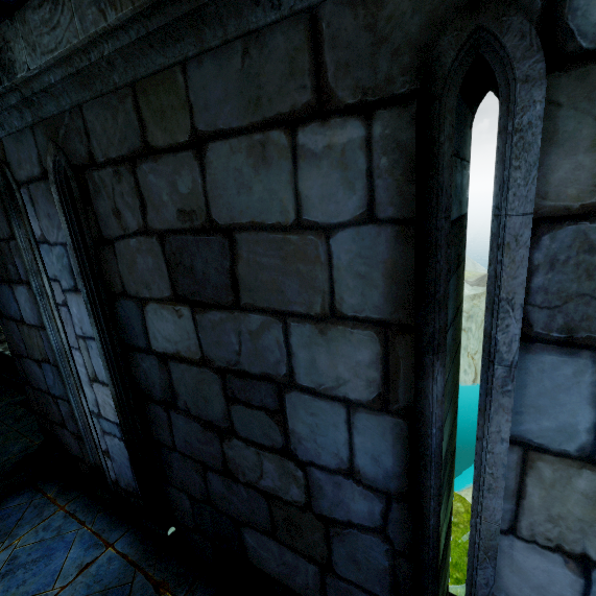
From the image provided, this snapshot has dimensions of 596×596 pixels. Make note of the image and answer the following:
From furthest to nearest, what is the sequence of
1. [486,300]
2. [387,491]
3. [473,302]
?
1. [473,302]
2. [387,491]
3. [486,300]

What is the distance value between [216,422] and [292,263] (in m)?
1.42

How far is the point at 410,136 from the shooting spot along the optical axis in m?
1.24

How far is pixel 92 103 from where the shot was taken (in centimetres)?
216

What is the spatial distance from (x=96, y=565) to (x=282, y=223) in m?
3.84

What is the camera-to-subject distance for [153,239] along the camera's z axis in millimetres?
2220

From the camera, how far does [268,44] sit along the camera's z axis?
4.72 feet

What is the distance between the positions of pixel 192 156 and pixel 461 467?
2972 cm

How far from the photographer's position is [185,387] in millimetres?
2536

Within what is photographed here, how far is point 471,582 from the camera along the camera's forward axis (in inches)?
66.2

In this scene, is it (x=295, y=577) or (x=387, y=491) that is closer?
(x=387, y=491)

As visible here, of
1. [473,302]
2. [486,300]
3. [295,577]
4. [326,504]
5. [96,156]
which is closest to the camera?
[486,300]

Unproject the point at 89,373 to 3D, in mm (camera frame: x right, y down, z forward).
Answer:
(-2028, 736, 3330)

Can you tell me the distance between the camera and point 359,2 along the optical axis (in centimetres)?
121

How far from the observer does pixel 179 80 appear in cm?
175

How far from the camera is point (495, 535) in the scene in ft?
4.89

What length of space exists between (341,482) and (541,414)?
1.16 meters

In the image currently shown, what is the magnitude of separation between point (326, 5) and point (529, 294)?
131 cm

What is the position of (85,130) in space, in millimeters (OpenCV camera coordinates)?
(-1410, -1107, 2291)

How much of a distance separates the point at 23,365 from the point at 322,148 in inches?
189

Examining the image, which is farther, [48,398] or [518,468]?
[48,398]

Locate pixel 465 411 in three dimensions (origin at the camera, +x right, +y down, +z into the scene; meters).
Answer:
(13.14, 8.97, 25.64)

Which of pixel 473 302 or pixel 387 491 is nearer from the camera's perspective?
pixel 387 491
